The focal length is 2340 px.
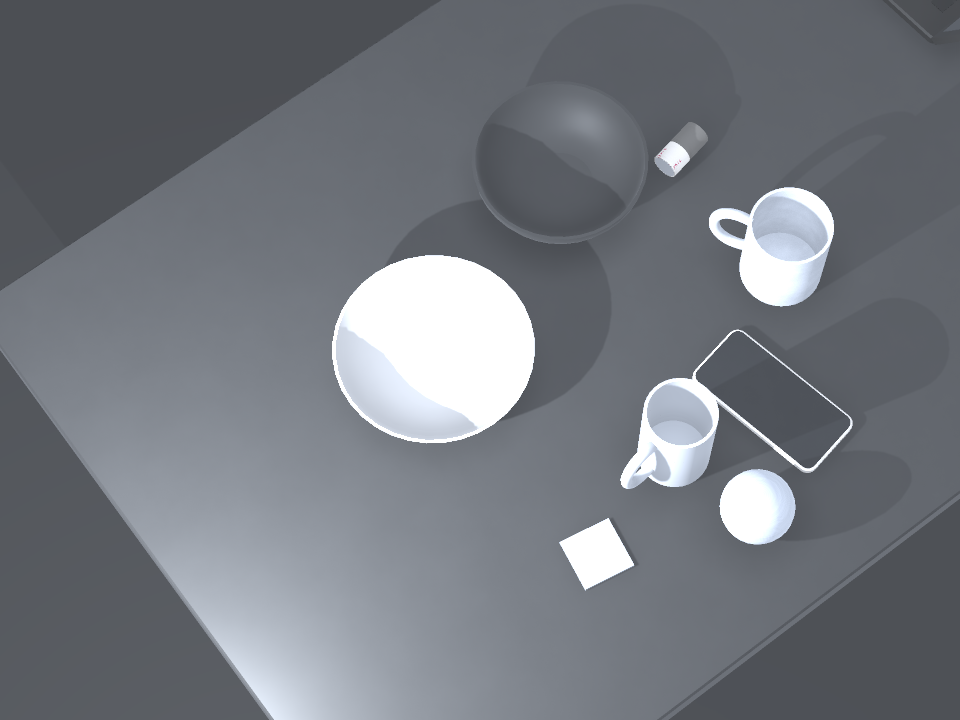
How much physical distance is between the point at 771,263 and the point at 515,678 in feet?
1.433

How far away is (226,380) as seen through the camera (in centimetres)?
217.1

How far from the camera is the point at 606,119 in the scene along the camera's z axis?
7.324 feet

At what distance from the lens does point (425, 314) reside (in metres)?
2.183

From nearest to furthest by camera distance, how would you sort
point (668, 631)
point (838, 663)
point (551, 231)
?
point (668, 631)
point (551, 231)
point (838, 663)

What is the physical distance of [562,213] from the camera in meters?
2.225

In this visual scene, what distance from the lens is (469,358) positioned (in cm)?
217.1

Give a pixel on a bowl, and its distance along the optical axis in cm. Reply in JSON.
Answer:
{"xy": [433, 349], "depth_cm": 217.5}

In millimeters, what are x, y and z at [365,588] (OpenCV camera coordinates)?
(-102, 204, 2095)

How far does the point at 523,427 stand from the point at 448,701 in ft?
0.867

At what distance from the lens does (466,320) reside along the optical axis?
2179mm

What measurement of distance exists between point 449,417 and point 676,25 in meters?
0.467

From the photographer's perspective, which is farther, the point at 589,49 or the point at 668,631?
the point at 589,49

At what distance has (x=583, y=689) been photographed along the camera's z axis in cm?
205.9

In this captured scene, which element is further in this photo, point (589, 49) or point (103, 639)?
point (103, 639)

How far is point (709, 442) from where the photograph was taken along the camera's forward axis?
80.74 inches

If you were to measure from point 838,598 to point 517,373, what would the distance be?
2.919ft

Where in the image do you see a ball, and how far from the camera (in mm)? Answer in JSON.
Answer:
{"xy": [757, 506], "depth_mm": 2050}

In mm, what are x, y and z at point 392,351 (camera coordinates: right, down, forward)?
(-81, -8, 2174)
